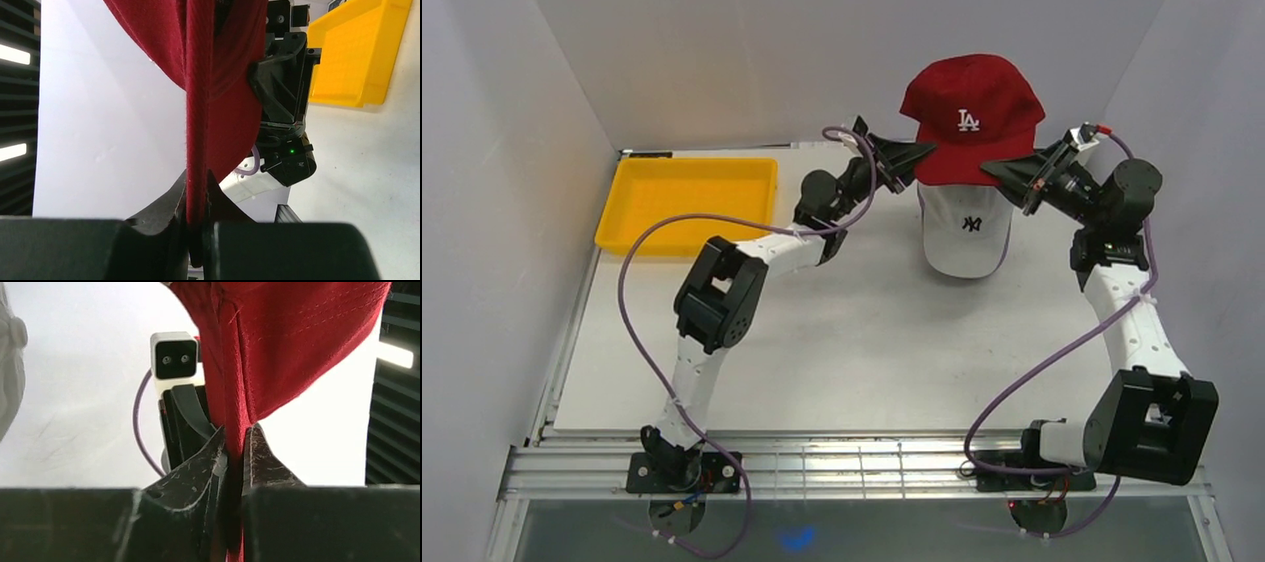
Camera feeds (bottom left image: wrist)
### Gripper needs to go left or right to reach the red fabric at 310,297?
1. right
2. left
1. right

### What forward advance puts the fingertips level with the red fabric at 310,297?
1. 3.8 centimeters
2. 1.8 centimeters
1. 3.8 centimeters

